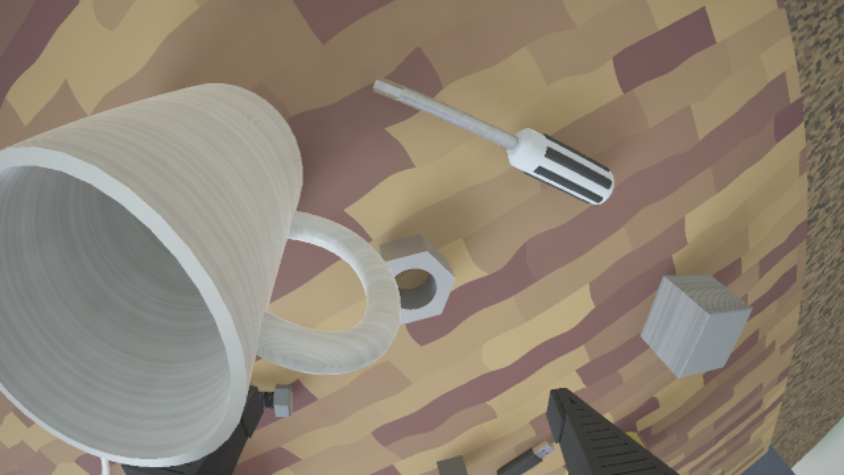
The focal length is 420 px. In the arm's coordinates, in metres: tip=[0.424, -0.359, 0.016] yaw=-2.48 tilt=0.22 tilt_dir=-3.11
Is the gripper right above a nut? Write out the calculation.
Nut: at (426, 292)
Going straight down, the gripper lands at: (383, 298)
Error right in the picture ≈ 0.019 m
Error up in the picture ≈ 0.007 m
Picture right, in the arm's axes = (cos(yaw), sin(yaw)) = (cos(-2.48), sin(-2.48)) = (-0.789, -0.614)
Picture up, in the arm's axes = (-sin(yaw), cos(yaw)) = (0.614, -0.789)
Move = error right × picture right + error up × picture up = 0.019 × (-0.789, -0.614) + 0.007 × (0.614, -0.789) = (-0.011, -0.017) m
Target = tip + move = (0.424, -0.359) + (-0.011, -0.017) = (0.413, -0.376) m
Length of the move = √((-0.011)² + (-0.017)²) = 0.02025 m
Lined up (within 0.02 m)? 0.02025 ≥ 0.02, so no
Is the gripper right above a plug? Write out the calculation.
Plug: at (526, 459)
Going straight down, the gripper lands at: (383, 298)
Error right in the picture ≈ 0.087 m
Error up in the picture ≈ -0.144 m
Picture right, in the arm's axes = (cos(yaw), sin(yaw)) = (cos(-2.48), sin(-2.48)) = (-0.789, -0.614)
Picture up, in the arm's axes = (-sin(yaw), cos(yaw)) = (0.614, -0.789)
Move = error right × picture right + error up × picture up = 0.087 × (-0.789, -0.614) + (-0.144) × (0.614, -0.789) = (-0.157, 0.060) m
Target = tip + move = (0.424, -0.359) + (-0.157, 0.060) = (0.267, -0.299) m
Length of the move = √((-0.157)² + 0.060²) = 0.168 m
Lined up (within 0.02 m)? 0.168 ≥ 0.02, so no
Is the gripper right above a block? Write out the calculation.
Block: at (694, 323)
Going straight down, the gripper lands at: (383, 298)
Error right in the picture ≈ 0.160 m
Error up in the picture ≈ -0.019 m
Picture right, in the arm's axes = (cos(yaw), sin(yaw)) = (cos(-2.48), sin(-2.48)) = (-0.789, -0.614)
Picture up, in the arm's axes = (-sin(yaw), cos(yaw)) = (0.614, -0.789)
Move = error right × picture right + error up × picture up = 0.160 × (-0.789, -0.614) + (-0.019) × (0.614, -0.789) = (-0.138, -0.083) m
Target = tip + move = (0.424, -0.359) + (-0.138, -0.083) = (0.286, -0.442) m
Length of the move = √((-0.138)² + (-0.083)²) = 0.161 m
Lined up (within 0.02 m)? 0.161 ≥ 0.02, so no
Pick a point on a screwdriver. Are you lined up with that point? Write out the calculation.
Screwdriver: at (521, 147)
Going straight down, the gripper lands at: (383, 298)
Error right in the picture ≈ 0.057 m
Error up in the picture ≈ 0.071 m
Picture right, in the arm's axes = (cos(yaw), sin(yaw)) = (cos(-2.48), sin(-2.48)) = (-0.789, -0.614)
Picture up, in the arm's axes = (-sin(yaw), cos(yaw)) = (0.614, -0.789)
Move = error right × picture right + error up × picture up = 0.057 × (-0.789, -0.614) + 0.071 × (0.614, -0.789) = (-0.001, -0.091) m
Target = tip + move = (0.424, -0.359) + (-0.001, -0.091) = (0.423, -0.450) m
Length of the move = √((-0.001)² + (-0.091)²) = 0.091 m
Lined up (within 0.02 m)? 0.091 ≥ 0.02, so no
